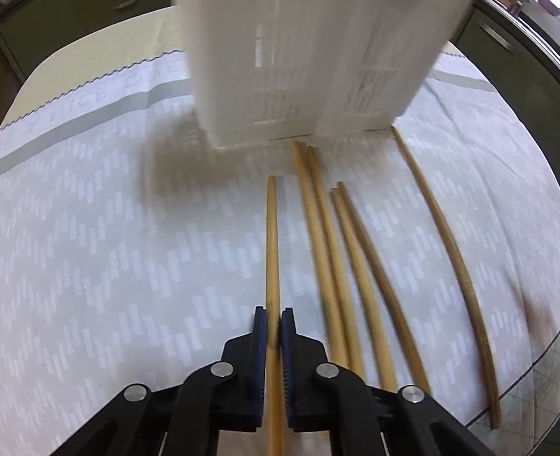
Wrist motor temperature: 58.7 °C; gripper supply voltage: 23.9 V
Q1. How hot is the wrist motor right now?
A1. The wrist motor is at 58.7 °C.

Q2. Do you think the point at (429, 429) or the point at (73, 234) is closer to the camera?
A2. The point at (429, 429).

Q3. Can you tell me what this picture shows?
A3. A black gripper is reaching over several thin wooden sticks lying on a pale patterned cloth, with a white object standing at the top of the view.

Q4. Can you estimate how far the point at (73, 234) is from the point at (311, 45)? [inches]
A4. About 6.5 inches.

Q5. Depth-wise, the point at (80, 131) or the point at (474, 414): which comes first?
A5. The point at (474, 414).

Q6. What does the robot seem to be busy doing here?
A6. Picking up thin wooden sticks

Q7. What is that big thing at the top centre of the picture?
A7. A white, smooth-sided object, perhaps a container

